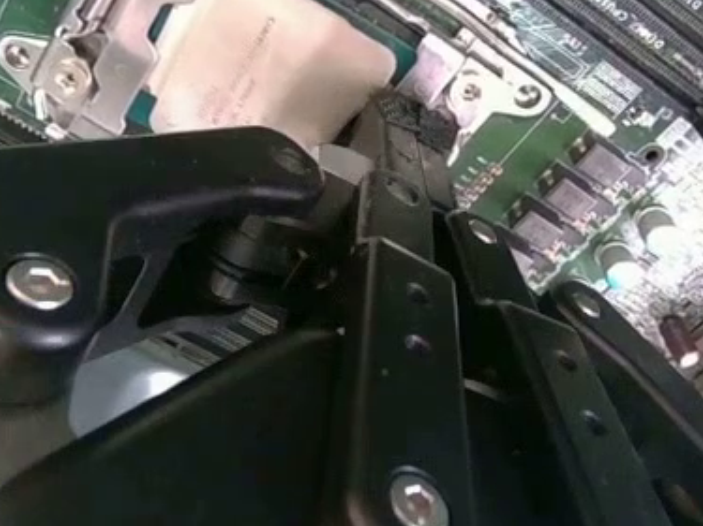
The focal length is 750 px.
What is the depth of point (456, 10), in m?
0.147
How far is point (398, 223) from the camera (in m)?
0.112
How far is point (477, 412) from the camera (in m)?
0.088
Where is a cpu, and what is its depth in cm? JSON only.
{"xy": [263, 60], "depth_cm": 14.8}
